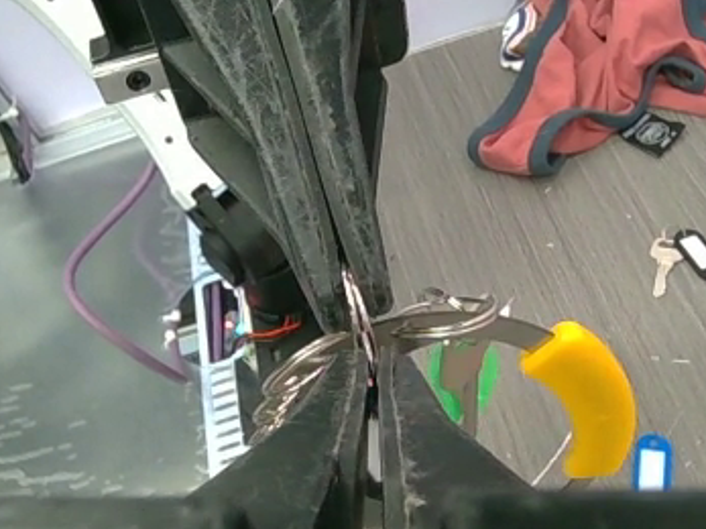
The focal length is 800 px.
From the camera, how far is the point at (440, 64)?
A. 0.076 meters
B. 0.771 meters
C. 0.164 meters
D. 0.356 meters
B
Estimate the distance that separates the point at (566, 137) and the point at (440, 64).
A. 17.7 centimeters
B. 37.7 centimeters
A
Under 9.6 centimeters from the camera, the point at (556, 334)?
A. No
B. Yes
A
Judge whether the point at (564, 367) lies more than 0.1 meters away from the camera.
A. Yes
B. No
A
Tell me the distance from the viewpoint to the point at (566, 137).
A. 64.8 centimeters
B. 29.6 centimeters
A
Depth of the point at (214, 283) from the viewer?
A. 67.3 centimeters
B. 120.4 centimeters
A
